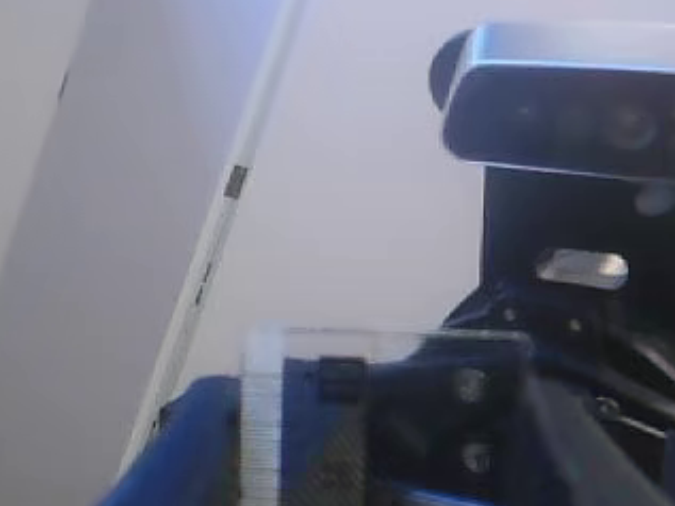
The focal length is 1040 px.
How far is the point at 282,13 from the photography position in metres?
1.332

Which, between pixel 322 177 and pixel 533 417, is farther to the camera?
pixel 322 177

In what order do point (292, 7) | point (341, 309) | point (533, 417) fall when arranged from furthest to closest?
point (341, 309) → point (292, 7) → point (533, 417)

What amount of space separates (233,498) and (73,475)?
1.490 m

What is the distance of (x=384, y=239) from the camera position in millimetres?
1437

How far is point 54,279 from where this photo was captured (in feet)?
5.128

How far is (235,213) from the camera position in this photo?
1395 millimetres

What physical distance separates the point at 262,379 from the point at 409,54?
1292 mm

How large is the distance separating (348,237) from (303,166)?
116mm

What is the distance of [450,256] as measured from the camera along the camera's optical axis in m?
1.464

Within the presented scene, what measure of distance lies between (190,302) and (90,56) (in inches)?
16.45

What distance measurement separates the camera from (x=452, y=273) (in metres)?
1.471

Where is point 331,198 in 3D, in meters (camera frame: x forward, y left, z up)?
(1.409, 0.009, 0.073)

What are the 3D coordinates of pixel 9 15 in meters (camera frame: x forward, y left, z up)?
(1.548, 0.485, 0.352)

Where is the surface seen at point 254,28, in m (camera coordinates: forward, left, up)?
(1.355, 0.109, 0.294)

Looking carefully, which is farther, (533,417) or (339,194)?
(339,194)

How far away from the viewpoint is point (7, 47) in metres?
1.559

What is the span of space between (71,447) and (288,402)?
4.807 ft

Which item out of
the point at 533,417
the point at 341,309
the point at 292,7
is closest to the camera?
the point at 533,417

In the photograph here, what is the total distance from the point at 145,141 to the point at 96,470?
46.1 centimetres

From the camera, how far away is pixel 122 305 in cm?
147.4

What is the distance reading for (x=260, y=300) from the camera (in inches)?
56.16
